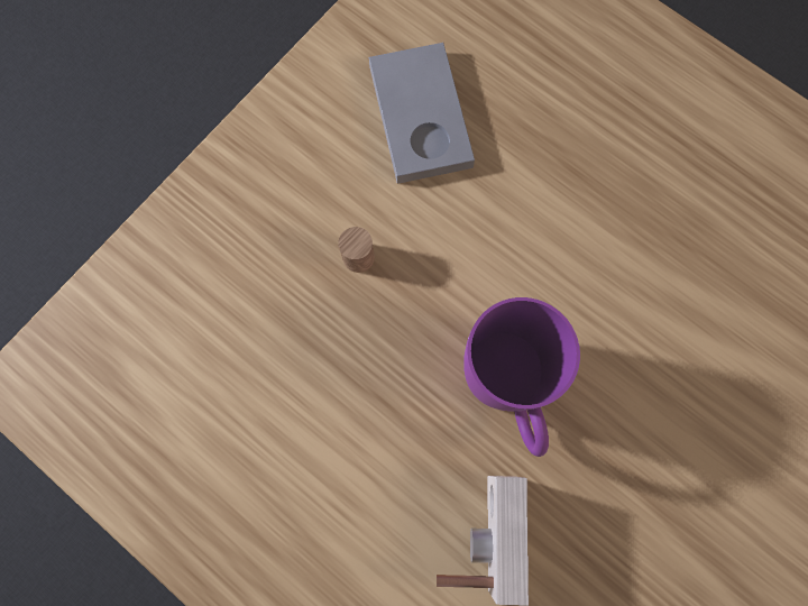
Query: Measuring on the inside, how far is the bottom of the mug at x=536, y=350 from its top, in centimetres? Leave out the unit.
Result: 9.8
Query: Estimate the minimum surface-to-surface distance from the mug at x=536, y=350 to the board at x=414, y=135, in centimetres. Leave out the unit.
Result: 15.3
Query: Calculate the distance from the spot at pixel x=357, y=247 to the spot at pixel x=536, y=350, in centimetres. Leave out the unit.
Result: 17.7
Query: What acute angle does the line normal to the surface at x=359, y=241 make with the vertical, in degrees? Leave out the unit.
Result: 0
